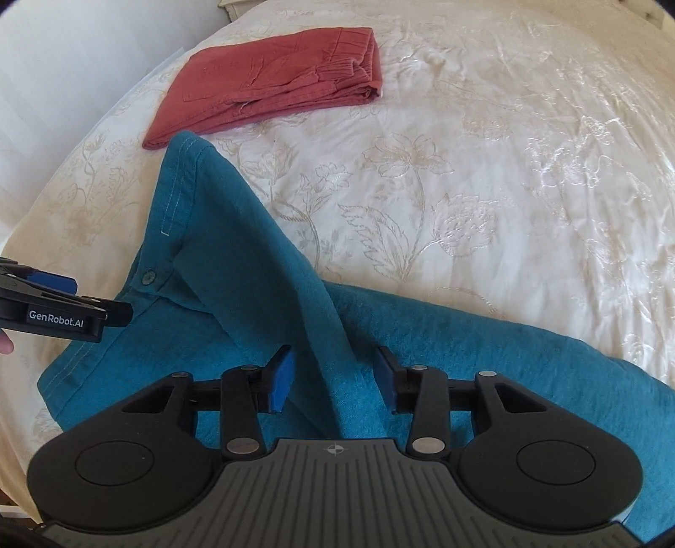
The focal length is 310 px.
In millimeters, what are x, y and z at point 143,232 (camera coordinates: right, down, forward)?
(-187, -47, 264)

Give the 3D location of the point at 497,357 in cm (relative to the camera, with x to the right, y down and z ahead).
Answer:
(8.3, 3.9, 14.1)

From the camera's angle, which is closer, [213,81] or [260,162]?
[260,162]

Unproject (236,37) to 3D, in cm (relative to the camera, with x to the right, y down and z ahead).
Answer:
(-18.7, -46.4, 43.9)

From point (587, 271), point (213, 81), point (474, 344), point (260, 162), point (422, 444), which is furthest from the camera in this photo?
point (213, 81)

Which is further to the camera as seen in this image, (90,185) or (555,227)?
(90,185)

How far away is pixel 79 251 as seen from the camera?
0.266 meters

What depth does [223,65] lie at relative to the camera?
35.3 cm

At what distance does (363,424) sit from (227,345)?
0.292ft

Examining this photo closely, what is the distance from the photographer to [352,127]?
28.4 cm

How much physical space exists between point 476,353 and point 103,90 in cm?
132.3

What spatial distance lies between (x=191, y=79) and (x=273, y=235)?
1.220 ft

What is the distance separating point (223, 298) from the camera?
0.172m

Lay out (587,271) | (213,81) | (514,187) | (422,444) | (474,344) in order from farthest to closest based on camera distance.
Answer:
(213,81), (514,187), (587,271), (474,344), (422,444)

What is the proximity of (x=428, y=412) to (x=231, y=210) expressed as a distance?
170 millimetres

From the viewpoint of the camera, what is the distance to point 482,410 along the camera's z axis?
0.072m

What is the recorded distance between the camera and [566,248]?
0.201 metres

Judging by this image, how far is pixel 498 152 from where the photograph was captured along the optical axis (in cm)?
24.6

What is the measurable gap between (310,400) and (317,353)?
2.7cm

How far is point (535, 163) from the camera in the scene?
236 mm

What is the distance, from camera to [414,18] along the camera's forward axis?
0.402 metres

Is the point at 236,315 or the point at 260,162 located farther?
the point at 260,162

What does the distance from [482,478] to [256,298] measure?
14.3 centimetres
